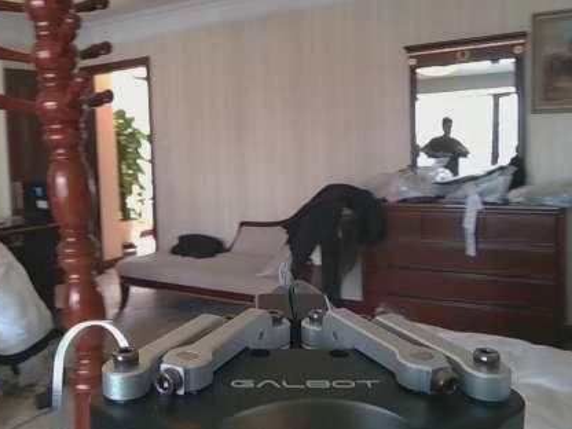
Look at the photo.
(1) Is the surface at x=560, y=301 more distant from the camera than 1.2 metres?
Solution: yes
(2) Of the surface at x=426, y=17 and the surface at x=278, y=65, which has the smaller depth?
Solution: the surface at x=426, y=17
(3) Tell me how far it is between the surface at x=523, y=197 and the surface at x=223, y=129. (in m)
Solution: about 2.41 metres
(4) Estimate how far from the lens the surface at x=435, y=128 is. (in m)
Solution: about 3.61 metres
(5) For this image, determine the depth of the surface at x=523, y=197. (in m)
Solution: about 3.07 metres
